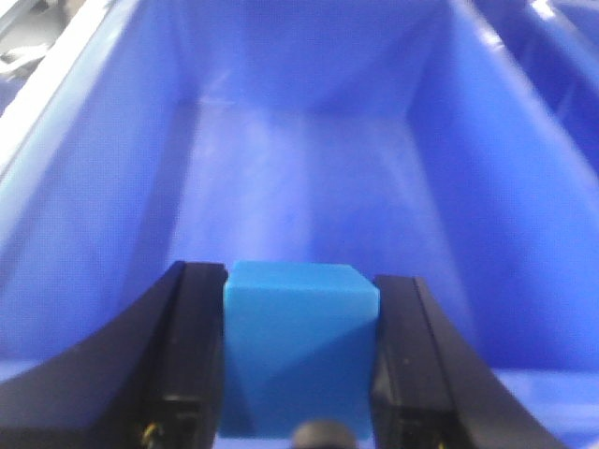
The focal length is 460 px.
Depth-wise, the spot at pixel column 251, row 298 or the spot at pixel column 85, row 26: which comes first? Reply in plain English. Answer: Of the spot at pixel column 85, row 26 and the spot at pixel column 251, row 298, the one nearer the lens is the spot at pixel column 251, row 298.
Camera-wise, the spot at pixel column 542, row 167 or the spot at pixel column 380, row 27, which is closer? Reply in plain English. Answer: Comparing the spot at pixel column 542, row 167 with the spot at pixel column 380, row 27, the nearer to the camera is the spot at pixel column 542, row 167.
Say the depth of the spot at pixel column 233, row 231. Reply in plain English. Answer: The camera depth at the spot at pixel column 233, row 231 is 45.6 centimeters.
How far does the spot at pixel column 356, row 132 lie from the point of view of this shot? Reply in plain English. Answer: The spot at pixel column 356, row 132 is at a depth of 59.1 centimeters.
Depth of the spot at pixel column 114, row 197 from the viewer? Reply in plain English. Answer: The range from the camera to the spot at pixel column 114, row 197 is 37.3 centimeters.
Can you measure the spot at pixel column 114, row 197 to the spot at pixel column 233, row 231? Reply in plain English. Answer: Between the spot at pixel column 114, row 197 and the spot at pixel column 233, row 231, the distance is 12.3 centimeters.
